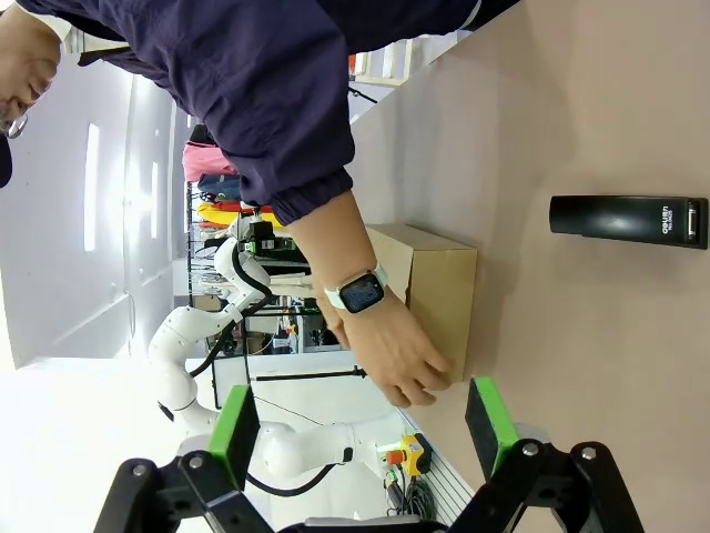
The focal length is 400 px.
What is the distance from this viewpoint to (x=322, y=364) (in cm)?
219.7

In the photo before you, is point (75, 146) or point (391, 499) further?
point (75, 146)

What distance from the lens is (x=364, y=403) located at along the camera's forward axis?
137.1 centimetres

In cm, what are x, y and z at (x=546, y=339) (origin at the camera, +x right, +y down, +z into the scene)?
(18.0, 6.2, 34.7)

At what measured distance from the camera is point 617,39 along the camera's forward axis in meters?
0.222

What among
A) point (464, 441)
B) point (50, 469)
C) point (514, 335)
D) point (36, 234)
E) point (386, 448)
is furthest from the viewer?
point (36, 234)

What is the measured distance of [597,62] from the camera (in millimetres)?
249

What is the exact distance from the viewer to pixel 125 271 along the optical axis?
153.79 inches

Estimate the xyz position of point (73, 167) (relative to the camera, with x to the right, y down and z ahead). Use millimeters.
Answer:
(-2259, -855, 2563)

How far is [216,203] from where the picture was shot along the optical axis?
2.034m

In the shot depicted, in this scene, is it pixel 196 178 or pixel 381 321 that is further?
pixel 196 178

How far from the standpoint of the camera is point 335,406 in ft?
4.412

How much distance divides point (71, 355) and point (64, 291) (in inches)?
19.38

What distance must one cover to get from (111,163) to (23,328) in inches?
86.89

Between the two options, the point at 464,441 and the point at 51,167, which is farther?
the point at 51,167

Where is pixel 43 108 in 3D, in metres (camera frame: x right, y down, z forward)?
(-2.149, -1.141, 1.976)

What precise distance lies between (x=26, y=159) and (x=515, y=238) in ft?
9.099

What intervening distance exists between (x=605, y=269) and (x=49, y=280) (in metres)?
3.047

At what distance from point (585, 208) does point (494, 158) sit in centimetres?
19.5

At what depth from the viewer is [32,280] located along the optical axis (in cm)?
198.3

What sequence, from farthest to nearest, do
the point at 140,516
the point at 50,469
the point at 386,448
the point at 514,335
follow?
the point at 50,469 → the point at 386,448 → the point at 514,335 → the point at 140,516

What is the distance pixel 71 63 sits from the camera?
7.419 ft

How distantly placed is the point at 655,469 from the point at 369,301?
312 millimetres
